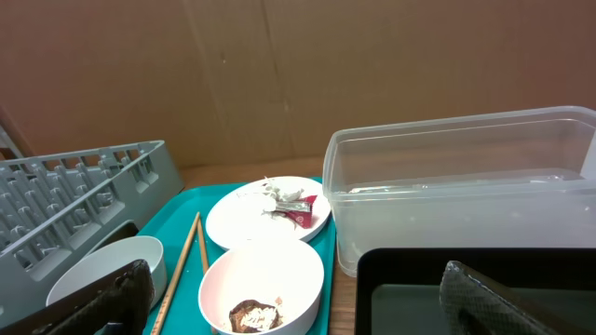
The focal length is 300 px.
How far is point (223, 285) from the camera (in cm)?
30.4
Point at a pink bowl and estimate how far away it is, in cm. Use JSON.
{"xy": [265, 270], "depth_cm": 33.0}
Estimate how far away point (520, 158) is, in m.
0.417
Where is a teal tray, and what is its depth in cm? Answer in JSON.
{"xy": [169, 226], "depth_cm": 48.7}
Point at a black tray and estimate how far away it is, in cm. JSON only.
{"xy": [551, 274], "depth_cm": 26.2}
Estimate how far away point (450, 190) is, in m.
0.266
